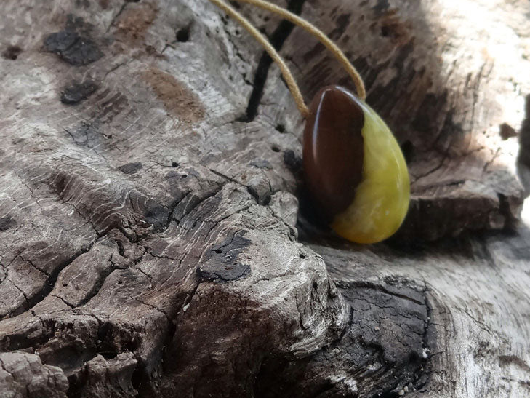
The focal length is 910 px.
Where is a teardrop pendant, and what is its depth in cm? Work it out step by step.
Location: (353, 168)
Edges: (327, 86), (379, 241)
Span in pixels = √((379 − 327)² + (241 − 86)²) = 163 px
Real span ≈ 2.9 cm
Distance = focal length × real span ÷ span in pixels = 910 × 2.9 ÷ 163 = 16.2 cm
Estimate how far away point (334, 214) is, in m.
0.163
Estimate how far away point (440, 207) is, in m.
0.173
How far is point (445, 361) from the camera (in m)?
0.143
